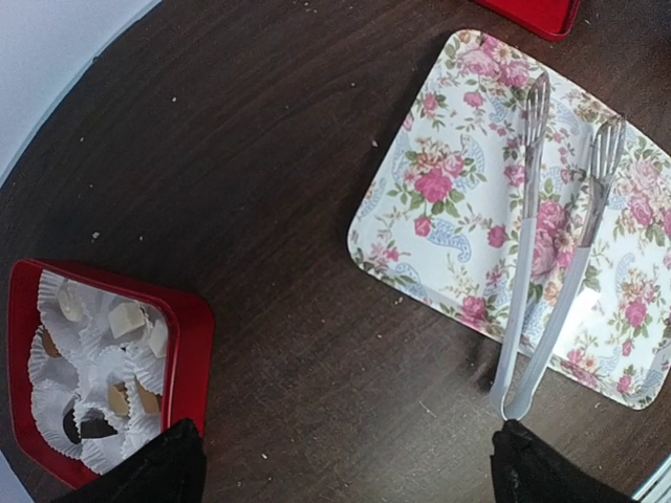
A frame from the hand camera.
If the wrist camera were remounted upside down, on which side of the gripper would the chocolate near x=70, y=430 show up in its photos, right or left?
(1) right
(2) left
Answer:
1
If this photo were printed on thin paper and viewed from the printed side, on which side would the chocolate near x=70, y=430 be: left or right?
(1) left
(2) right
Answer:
1
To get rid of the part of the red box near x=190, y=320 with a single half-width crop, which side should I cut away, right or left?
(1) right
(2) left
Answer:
2
